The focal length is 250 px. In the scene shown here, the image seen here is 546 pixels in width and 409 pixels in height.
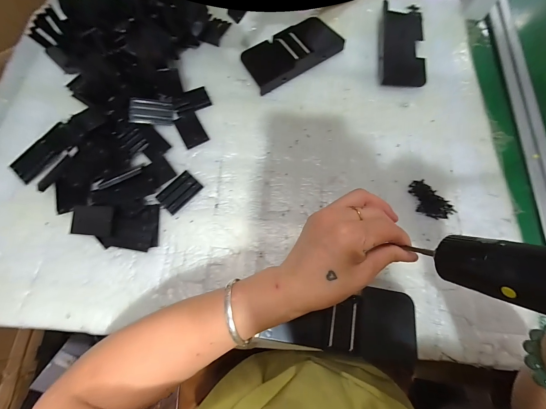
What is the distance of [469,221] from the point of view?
1.069 ft

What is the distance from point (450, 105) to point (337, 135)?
18.8cm

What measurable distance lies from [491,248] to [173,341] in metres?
0.230

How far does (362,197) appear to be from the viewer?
217mm

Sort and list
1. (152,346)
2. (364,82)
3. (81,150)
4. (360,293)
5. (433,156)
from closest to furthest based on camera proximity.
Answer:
1. (152,346)
2. (360,293)
3. (81,150)
4. (433,156)
5. (364,82)

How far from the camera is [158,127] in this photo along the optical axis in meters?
0.352

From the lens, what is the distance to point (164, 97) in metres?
0.362

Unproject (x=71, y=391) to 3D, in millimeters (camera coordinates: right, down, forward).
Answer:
(-146, 136, 180)

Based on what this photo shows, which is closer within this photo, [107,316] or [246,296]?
[246,296]

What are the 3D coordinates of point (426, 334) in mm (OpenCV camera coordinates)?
(175, 148, 284)

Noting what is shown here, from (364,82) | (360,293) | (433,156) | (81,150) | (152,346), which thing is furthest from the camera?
(364,82)

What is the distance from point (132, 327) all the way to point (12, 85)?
43.3cm

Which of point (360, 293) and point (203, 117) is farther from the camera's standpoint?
point (203, 117)

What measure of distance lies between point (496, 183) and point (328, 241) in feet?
1.021

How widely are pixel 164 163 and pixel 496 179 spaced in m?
0.455

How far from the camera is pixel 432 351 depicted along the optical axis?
28.0cm

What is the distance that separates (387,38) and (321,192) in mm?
284

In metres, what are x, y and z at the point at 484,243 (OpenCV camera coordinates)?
(0.127, 0.023, 0.149)

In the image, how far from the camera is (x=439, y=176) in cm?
34.1

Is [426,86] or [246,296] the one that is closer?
[246,296]

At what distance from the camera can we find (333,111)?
371 millimetres

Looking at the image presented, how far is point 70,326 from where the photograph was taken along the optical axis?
27.7 centimetres

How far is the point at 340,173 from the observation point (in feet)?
1.128
